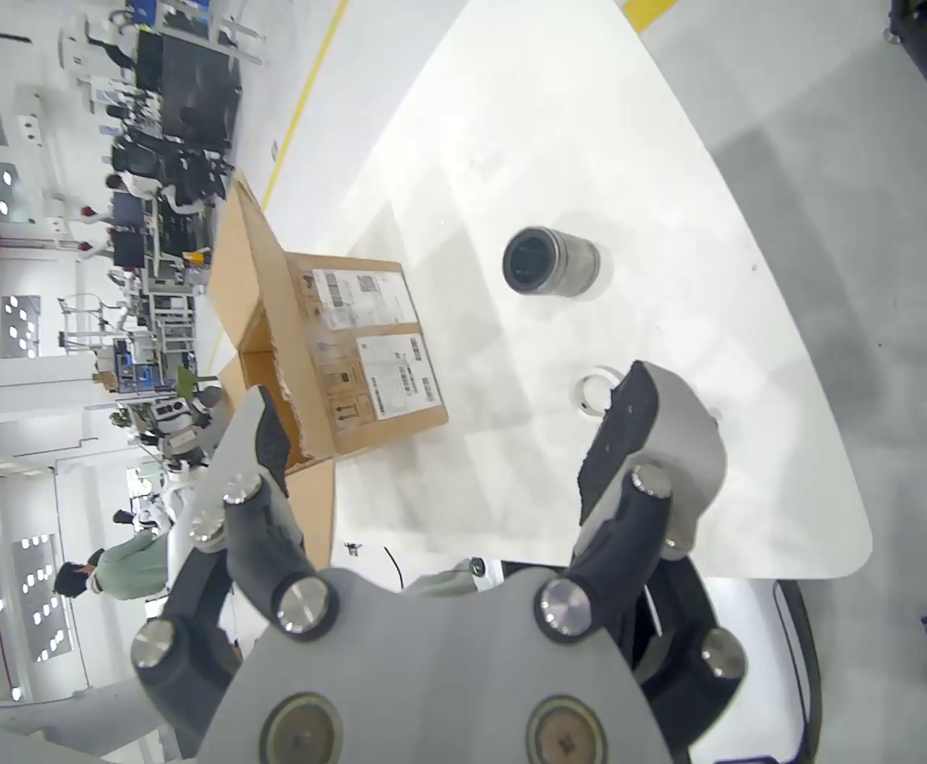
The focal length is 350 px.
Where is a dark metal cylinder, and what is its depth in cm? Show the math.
Location: (553, 261)
Endpoints: (549, 295), (553, 230)
Size in pixels = sqrt((553 - 549)^2 + (295 - 230)^2) = 65 px
Physical size ≈ 4.7 cm
Distance from the camera = focal length * physical size / size in pixels = 350 * 4.7 / 65 = 25.3 cm
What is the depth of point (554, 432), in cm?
34.8
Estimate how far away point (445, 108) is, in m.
0.402
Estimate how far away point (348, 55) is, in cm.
167.6
